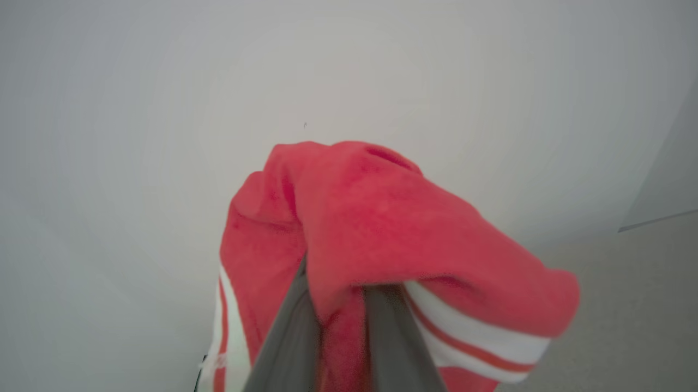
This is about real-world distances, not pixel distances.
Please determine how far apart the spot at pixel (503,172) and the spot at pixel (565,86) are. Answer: ~17.9 centimeters
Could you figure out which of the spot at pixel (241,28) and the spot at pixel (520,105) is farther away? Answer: It would be the spot at pixel (520,105).
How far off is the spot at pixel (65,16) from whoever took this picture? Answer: 34.2 centimeters, roughly.
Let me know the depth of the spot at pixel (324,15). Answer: Maybe 36.9 centimeters.
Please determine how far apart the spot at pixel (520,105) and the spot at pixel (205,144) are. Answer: Roughly 55.1 centimeters in a straight line.
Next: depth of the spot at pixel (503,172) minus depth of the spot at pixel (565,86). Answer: Roughly 9.5 centimeters farther from the camera.
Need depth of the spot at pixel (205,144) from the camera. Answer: It's roughly 46.6 centimeters from the lens.
